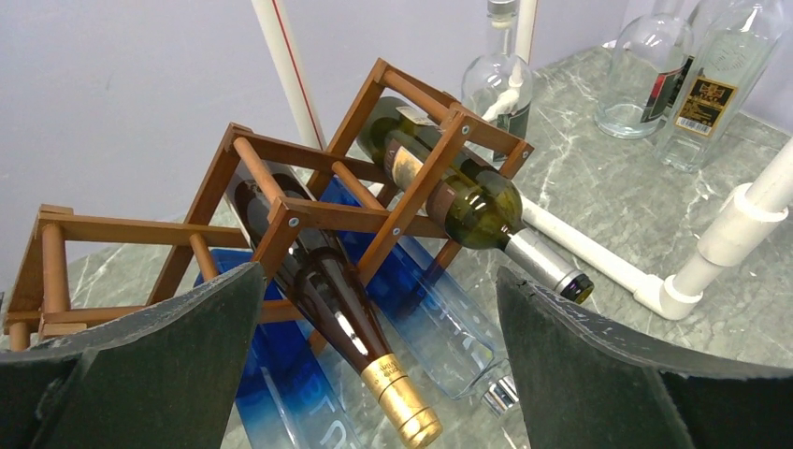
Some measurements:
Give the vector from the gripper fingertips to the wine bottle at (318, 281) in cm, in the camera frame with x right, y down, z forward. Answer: (-5.7, 2.7, 18.0)
